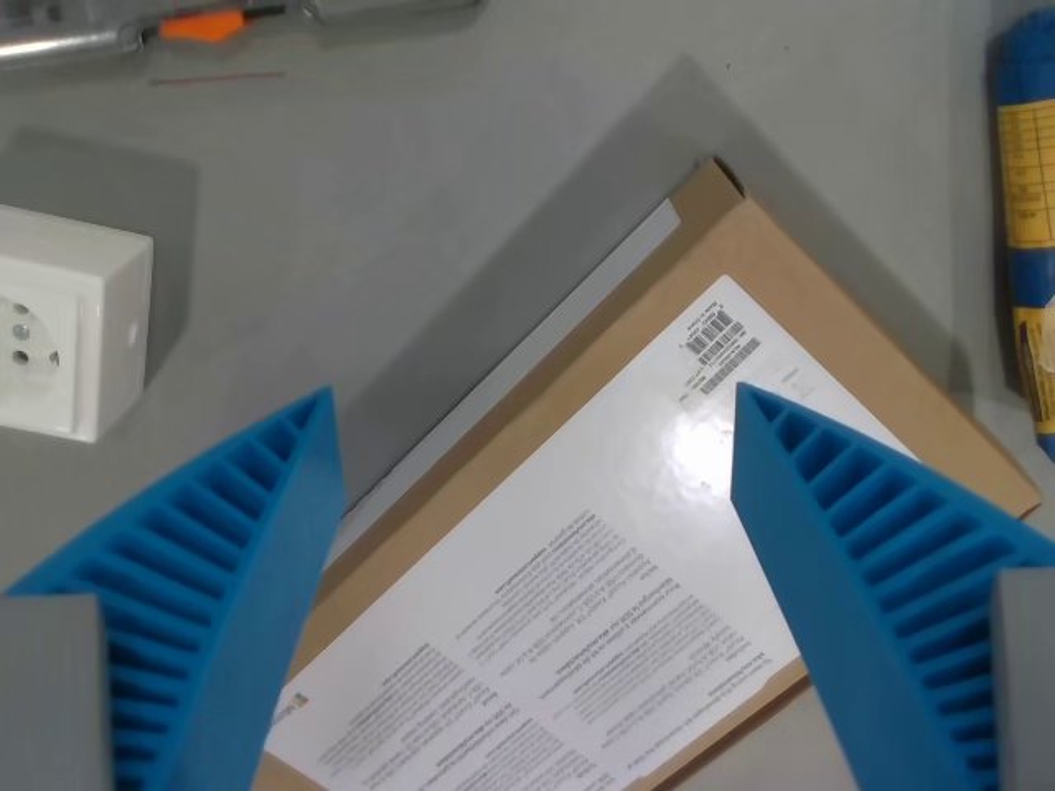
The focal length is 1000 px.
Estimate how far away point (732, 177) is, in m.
0.31
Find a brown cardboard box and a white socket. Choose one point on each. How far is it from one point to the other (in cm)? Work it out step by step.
Brown cardboard box: pixel (709, 280), depth ≈ 30.2 cm
White socket: pixel (66, 322), depth ≈ 31.5 cm
Difference across the image ≈ 19.9 cm
Depth difference = 31.5 − 30.2 = 1.3 cm
Distance = √(difference across the image² + depth difference²) = √(19.9² + 1.3²) = 19.9 cm
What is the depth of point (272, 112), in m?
0.34
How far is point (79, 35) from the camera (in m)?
0.31
